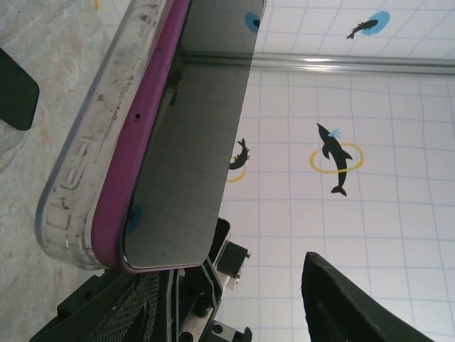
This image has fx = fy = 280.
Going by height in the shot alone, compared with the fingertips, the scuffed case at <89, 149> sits higher.
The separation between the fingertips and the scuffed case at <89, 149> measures 6.0 cm.
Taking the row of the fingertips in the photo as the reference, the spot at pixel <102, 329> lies below it.
